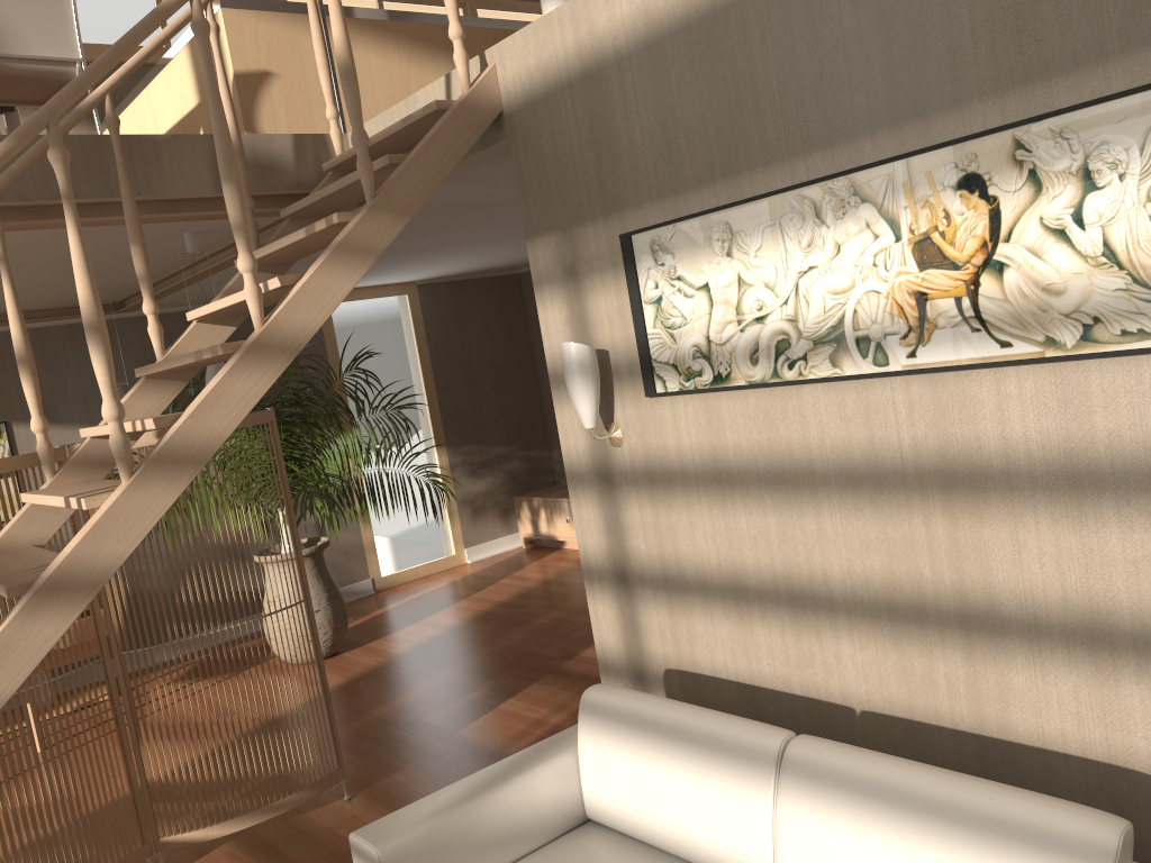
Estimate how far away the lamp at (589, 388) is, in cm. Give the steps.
Opposite edges: (576, 342), (613, 446)
Real size ≈ 34.1 cm
Apparent size = √((613 - 576)² + (446 - 342)²) = 110 px
Focal length ≈ 1000 px
Depth = focal length · real size / apparent size = 1000 · 34.1 / 110 = 310.0 cm
